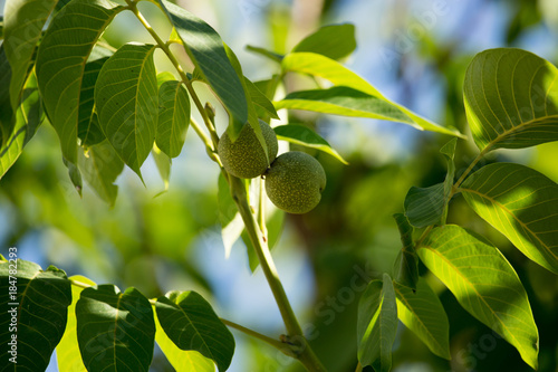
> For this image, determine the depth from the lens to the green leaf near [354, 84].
It's 0.62 metres away.
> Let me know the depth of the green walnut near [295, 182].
Approximately 0.55 metres.
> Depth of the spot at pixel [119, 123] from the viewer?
Roughly 0.51 metres from the viewpoint.
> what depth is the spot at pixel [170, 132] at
It's about 0.54 metres away.
